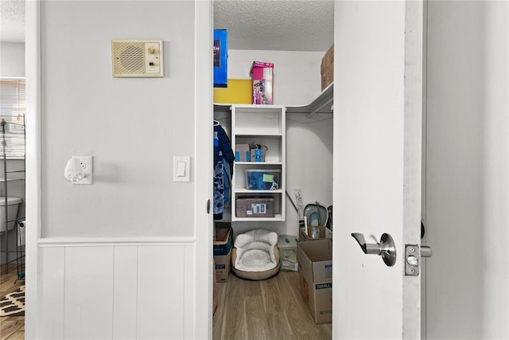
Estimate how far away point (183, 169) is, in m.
1.117
